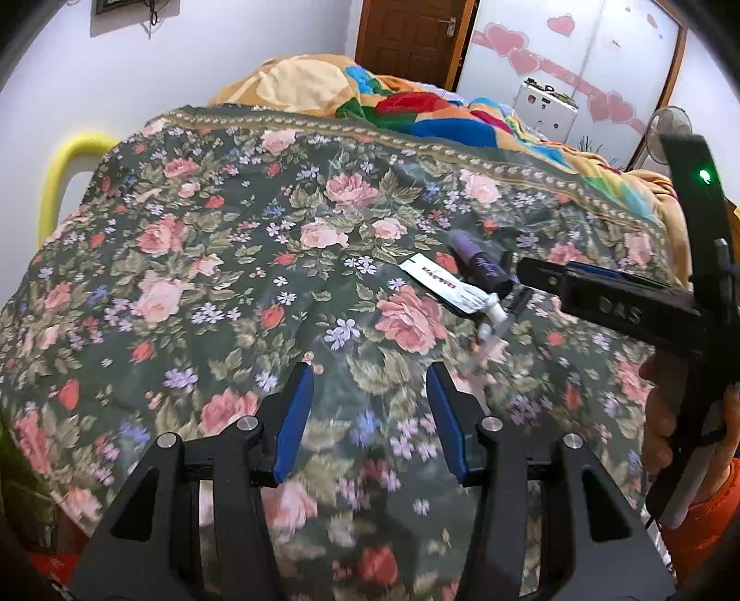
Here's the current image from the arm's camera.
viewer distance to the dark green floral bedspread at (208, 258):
9 inches.
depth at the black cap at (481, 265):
9 inches.
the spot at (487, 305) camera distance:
8 inches.
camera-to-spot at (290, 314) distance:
8 inches.
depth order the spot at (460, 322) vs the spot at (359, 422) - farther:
The spot at (460, 322).
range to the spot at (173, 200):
11 inches.
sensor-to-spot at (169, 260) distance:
9 inches.
